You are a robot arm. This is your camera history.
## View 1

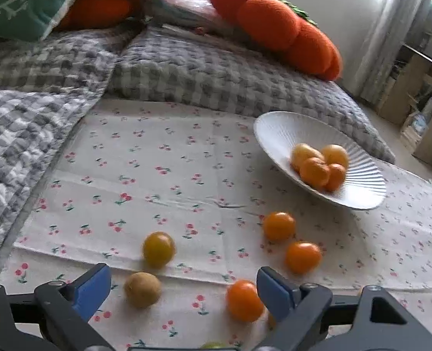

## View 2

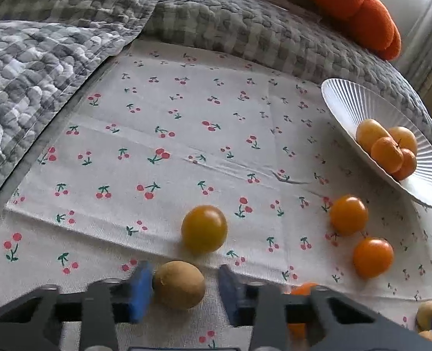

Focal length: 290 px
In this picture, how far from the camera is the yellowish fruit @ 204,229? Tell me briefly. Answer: 167 mm from the camera.
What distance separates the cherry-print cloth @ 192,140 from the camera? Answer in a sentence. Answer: It's about 247 mm away.
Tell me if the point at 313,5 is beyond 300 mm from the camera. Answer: Yes
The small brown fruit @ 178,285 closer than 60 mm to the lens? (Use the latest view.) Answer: No
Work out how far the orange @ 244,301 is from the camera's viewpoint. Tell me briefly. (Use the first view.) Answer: About 209 mm from the camera.
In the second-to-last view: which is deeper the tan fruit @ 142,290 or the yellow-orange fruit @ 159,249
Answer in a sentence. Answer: The yellow-orange fruit lies farther out.
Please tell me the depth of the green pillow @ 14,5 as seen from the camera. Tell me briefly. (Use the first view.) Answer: Estimated at 328 mm.
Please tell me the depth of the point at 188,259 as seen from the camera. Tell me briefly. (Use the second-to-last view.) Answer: Depth: 252 mm.
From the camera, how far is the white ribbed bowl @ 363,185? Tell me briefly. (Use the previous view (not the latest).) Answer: Somewhere near 384 mm.
